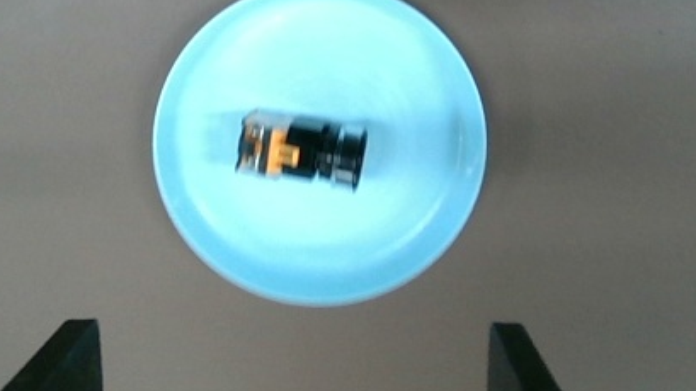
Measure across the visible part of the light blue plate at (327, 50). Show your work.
True size ≈ 18.5 cm
Edge pixels: (154, 143), (485, 143)
Size in the image = 485 − 154 = 331 px
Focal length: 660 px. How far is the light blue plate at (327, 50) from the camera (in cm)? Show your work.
Distance = focal length × true size ÷ size in the image = 660 × 18.5 ÷ 331 = 36.9 cm
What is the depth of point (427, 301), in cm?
40.9
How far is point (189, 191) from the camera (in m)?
0.383
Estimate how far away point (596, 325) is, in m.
0.414
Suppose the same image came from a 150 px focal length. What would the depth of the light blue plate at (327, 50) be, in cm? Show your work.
Distance = focal length × true size ÷ size in the image = 150 × 18.5 ÷ 331 = 8.4 cm
